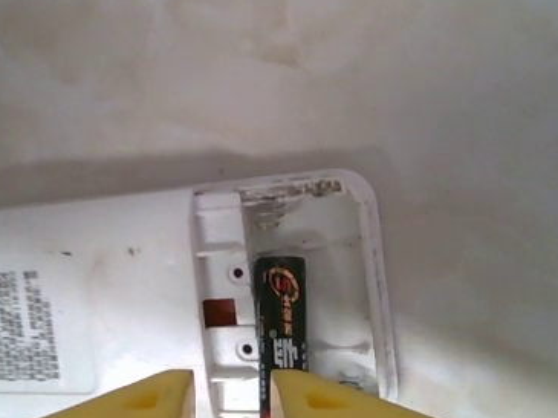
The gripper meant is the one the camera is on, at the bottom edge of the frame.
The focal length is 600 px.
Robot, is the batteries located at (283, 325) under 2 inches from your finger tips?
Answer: yes
